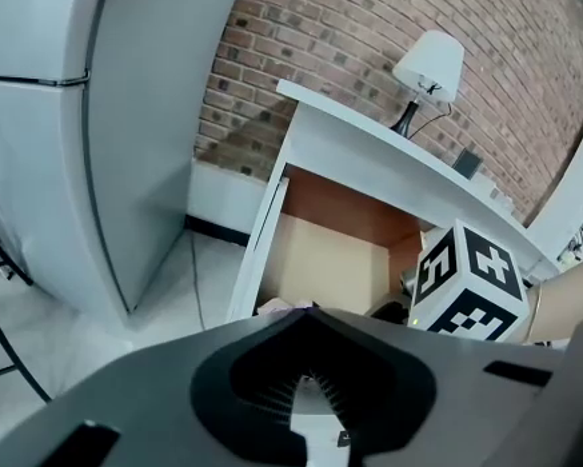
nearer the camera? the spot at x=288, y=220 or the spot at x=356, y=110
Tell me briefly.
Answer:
The spot at x=288, y=220 is closer to the camera.
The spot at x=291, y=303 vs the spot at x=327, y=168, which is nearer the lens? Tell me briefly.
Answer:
The nearer one is the spot at x=327, y=168.
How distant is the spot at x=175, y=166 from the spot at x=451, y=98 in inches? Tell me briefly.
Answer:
My estimate is 35.1 in.
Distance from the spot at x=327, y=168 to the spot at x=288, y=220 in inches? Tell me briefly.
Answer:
Close to 6.0 in.
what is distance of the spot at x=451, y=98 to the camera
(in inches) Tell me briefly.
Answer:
Around 16.4 in.
